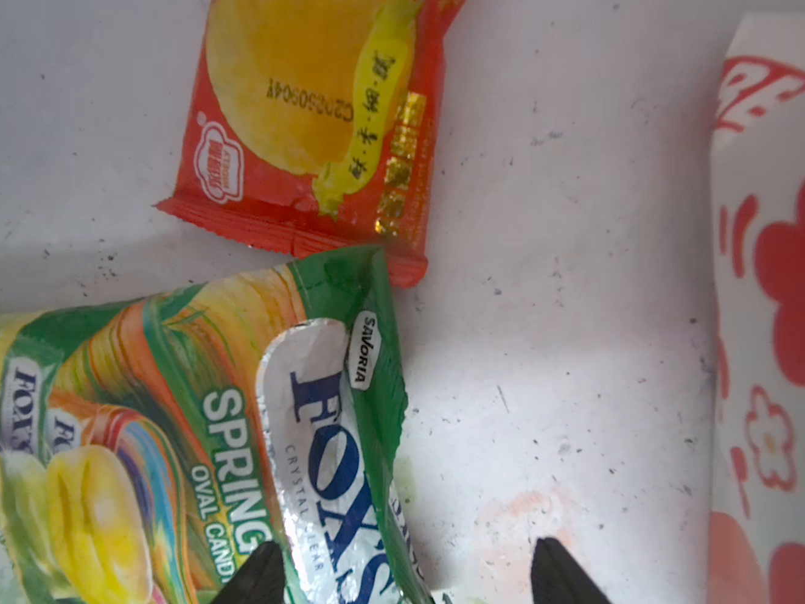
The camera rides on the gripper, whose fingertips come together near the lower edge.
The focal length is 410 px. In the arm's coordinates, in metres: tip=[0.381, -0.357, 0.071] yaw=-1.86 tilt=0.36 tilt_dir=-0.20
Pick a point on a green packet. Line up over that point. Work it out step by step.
Green packet: at (184, 425)
Where the gripper would land: (412, 466)
Gap right in the image ≈ -0.062 m
Gap up in the image ≈ 0.024 m
Image right, in the arm's axes = (cos(yaw), sin(yaw)) = (cos(-1.86), sin(-1.86)) = (-0.285, -0.958)
Image up, in the arm's axes = (-sin(yaw), cos(yaw)) = (0.958, -0.285)
Move = gap right × image right + gap up × image up = -0.062 × (-0.285, -0.958) + 0.024 × (0.958, -0.285) = (0.041, 0.053) m
Target = tip + move = (0.381, -0.357) + (0.041, 0.053) = (0.422, -0.304) m
Distance to move = √(0.041² + 0.053²) = 0.067 m
Lined up before moving (within 0.02 m)? 0.067 ≥ 0.02, so no
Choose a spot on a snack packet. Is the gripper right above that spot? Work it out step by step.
Snack packet: at (305, 172)
Where the gripper would land: (412, 466)
Gap right in the image ≈ -0.030 m
Gap up in the image ≈ 0.091 m
Image right, in the arm's axes = (cos(yaw), sin(yaw)) = (cos(-1.86), sin(-1.86)) = (-0.285, -0.958)
Image up, in the arm's axes = (-sin(yaw), cos(yaw)) = (0.958, -0.285)
Move = gap right × image right + gap up × image up = -0.030 × (-0.285, -0.958) + 0.091 × (0.958, -0.285) = (0.096, 0.003) m
Target = tip + move = (0.381, -0.357) + (0.096, 0.003) = (0.477, -0.354) m
Distance to move = √(0.096² + 0.003²) = 0.096 m
Lined up (within 0.02 m)? 0.096 ≥ 0.02, so no
